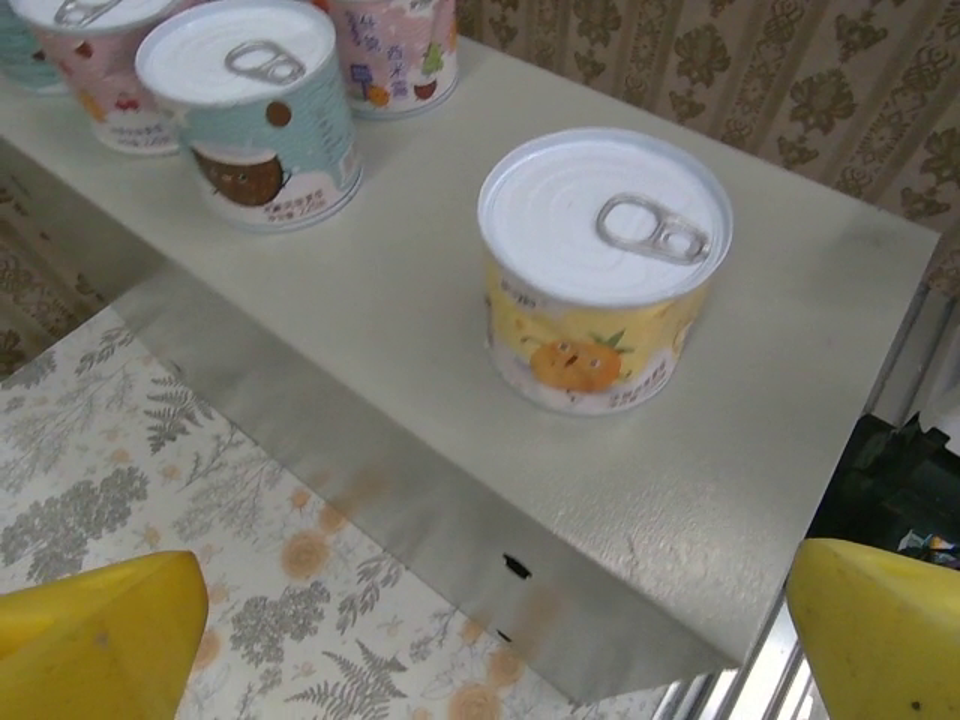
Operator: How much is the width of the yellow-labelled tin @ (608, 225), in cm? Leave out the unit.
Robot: 7.2
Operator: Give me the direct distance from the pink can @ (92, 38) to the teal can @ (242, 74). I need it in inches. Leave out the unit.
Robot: 3.0
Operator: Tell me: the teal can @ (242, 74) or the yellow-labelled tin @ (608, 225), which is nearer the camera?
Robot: yellow-labelled tin
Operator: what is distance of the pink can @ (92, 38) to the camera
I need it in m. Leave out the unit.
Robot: 0.235
